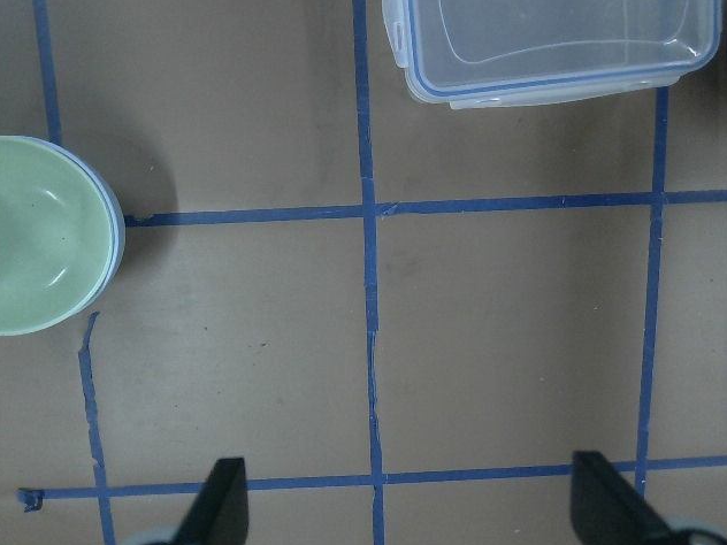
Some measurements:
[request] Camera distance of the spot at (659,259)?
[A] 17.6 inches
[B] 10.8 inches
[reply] A
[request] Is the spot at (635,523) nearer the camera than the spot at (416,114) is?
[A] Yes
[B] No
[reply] A
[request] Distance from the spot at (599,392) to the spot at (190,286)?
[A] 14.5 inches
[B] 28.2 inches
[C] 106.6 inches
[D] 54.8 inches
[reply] A
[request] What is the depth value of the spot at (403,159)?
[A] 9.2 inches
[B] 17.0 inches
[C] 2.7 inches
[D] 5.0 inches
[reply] B
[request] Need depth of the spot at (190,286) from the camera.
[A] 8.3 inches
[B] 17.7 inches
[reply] B
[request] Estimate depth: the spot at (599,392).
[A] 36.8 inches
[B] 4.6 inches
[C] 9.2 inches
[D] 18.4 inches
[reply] D
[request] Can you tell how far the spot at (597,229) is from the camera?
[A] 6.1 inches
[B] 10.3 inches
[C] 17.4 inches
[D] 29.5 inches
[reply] C
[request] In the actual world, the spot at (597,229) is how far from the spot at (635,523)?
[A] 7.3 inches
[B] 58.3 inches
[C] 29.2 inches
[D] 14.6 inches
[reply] D
